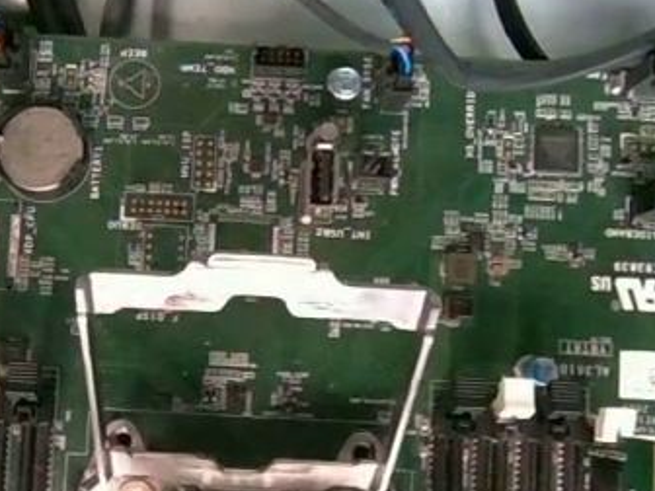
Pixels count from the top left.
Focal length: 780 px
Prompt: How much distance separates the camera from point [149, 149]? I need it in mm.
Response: It's roughly 184 millimetres from the lens.

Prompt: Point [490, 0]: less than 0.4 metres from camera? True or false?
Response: True.

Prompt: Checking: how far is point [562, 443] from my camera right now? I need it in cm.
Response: Around 17.6 centimetres.

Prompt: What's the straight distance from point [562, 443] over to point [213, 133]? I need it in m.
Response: Looks like 0.107 metres.

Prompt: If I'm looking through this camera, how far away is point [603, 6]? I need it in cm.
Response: That's 22.3 centimetres.

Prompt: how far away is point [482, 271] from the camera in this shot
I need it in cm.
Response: I'd estimate 19.0 centimetres.

